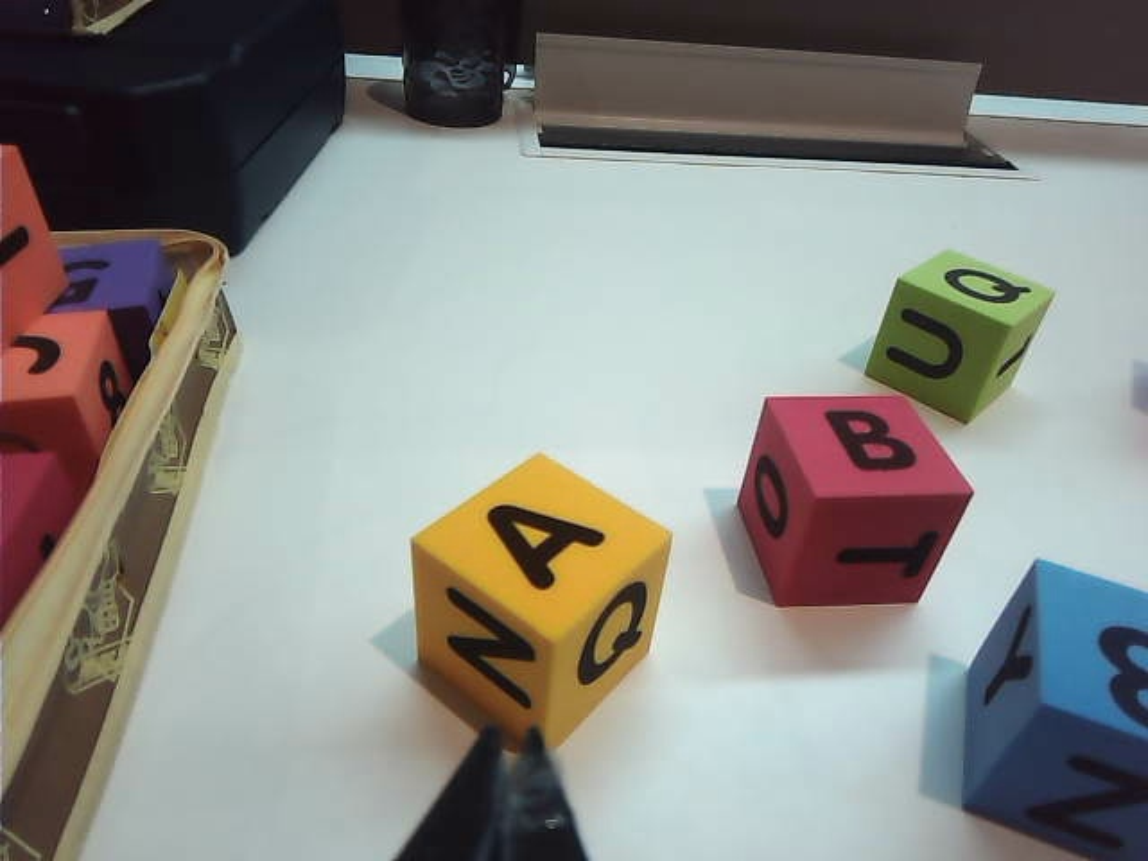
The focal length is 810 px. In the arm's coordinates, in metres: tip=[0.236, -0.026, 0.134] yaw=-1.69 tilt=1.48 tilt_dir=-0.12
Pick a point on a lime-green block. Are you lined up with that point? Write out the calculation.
Lime-green block: pixel (955, 330)
Where the gripper would land if it went straight down: below the image
Gap right in the image ~ 0.164 m
Gap up in the image ~ 0.256 m
Image right, in the arm's axes = (cos(yaw), sin(yaw)) = (cos(-1.69), sin(-1.69)) = (-0.119, -0.993)
Image up, in the arm's axes = (-sin(yaw), cos(yaw)) = (0.993, -0.119)
Move = gap right * image right + gap up * image up = 0.164 * (-0.119, -0.993) + 0.256 * (0.993, -0.119) = (0.235, -0.193) m
New position = tip + move = (0.236, -0.026) + (0.235, -0.193) = (0.471, -0.219) m
Distance to move = sqrt(0.235**2 + (-0.193)**2) = 0.304 m
Lined up (within 0.02 m)? 0.304 >= 0.02, so no
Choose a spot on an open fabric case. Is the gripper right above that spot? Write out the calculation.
Open fabric case: pixel (108, 521)
Where the gripper would land if it went straight down: below the image
Gap right in the image ~ -0.113 m
Gap up in the image ~ 0.101 m
Image right, in the arm's axes = (cos(yaw), sin(yaw)) = (cos(-1.69), sin(-1.69)) = (-0.119, -0.993)
Image up, in the arm's axes = (-sin(yaw), cos(yaw)) = (0.993, -0.119)
Move = gap right * image right + gap up * image up = -0.113 * (-0.119, -0.993) + 0.101 * (0.993, -0.119) = (0.114, 0.100) m
New position = tip + move = (0.236, -0.026) + (0.114, 0.100) = (0.350, 0.074) m
Distance to move = sqrt(0.114**2 + 0.100**2) = 0.152 m
Lined up (within 0.02 m)? 0.152 >= 0.02, so no
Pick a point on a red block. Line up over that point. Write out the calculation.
Red block: pixel (852, 497)
Where the gripper would land if it went straight down: below the image
Gap right in the image ~ 0.088 m
Gap up in the image ~ 0.131 m
Image right, in the arm's axes = (cos(yaw), sin(yaw)) = (cos(-1.69), sin(-1.69)) = (-0.119, -0.993)
Image up, in the arm's axes = (-sin(yaw), cos(yaw)) = (0.993, -0.119)
Move = gap right * image right + gap up * image up = 0.088 * (-0.119, -0.993) + 0.131 * (0.993, -0.119) = (0.120, -0.103) m
New position = tip + move = (0.236, -0.026) + (0.120, -0.103) = (0.356, -0.129) m
Distance to move = sqrt(0.120**2 + (-0.103)**2) = 0.158 m
Lined up before the move (within 0.02 m)? 0.158 >= 0.02, so no
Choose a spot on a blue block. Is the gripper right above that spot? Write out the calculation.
Blue block: pixel (1062, 705)
Where the gripper would land if it went straight down: below the image
Gap right in the image ~ 0.120 m
Gap up in the image ~ 0.064 m
Image right, in the arm's axes = (cos(yaw), sin(yaw)) = (cos(-1.69), sin(-1.69)) = (-0.119, -0.993)
Image up, in the arm's axes = (-sin(yaw), cos(yaw)) = (0.993, -0.119)
Move = gap right * image right + gap up * image up = 0.120 * (-0.119, -0.993) + 0.064 * (0.993, -0.119) = (0.049, -0.127) m
New position = tip + move = (0.236, -0.026) + (0.049, -0.127) = (0.285, -0.153) m
Distance to move = sqrt(0.049**2 + (-0.127)**2) = 0.136 m
Lined up (within 0.02 m)? 0.136 >= 0.02, so no
